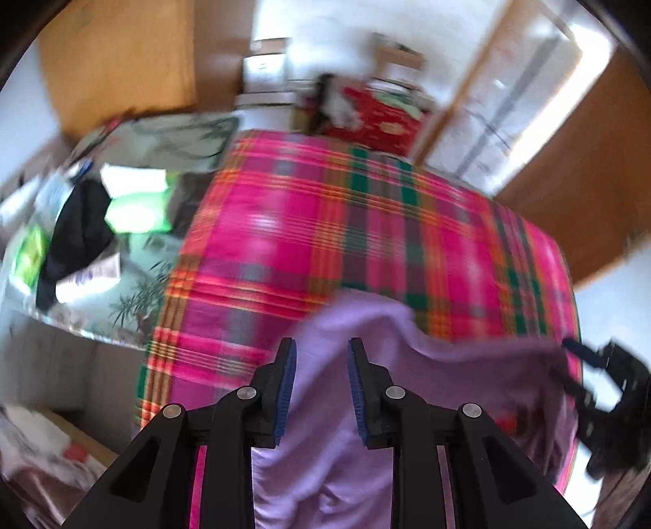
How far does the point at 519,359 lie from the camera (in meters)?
0.23

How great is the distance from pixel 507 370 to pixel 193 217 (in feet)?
1.73

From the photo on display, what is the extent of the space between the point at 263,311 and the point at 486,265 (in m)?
0.32

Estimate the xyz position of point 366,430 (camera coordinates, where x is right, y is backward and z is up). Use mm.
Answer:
(14, -69, -48)

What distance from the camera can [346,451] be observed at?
178 millimetres

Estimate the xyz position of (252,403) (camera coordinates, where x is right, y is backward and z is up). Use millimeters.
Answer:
(-23, -70, -39)

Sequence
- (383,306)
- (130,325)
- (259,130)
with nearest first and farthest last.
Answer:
(383,306) < (130,325) < (259,130)

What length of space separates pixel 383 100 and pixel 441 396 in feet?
3.15

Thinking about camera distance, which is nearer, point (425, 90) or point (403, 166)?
point (403, 166)

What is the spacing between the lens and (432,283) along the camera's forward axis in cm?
28.7

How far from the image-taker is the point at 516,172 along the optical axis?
130.2 centimetres

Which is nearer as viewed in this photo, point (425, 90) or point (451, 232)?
point (451, 232)

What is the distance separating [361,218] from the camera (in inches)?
12.00

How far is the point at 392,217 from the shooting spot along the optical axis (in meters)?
0.32

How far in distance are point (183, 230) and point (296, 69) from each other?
999 millimetres

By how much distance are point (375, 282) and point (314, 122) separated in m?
1.05

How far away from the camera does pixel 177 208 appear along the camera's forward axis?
1.244ft

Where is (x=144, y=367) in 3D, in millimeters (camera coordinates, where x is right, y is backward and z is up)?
(-177, -189, -87)

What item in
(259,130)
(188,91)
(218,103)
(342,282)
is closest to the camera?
(342,282)

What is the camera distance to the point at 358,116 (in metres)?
0.88

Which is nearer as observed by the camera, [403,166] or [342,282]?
[342,282]

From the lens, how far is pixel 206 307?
22.6 cm

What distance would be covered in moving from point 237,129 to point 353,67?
2.409ft
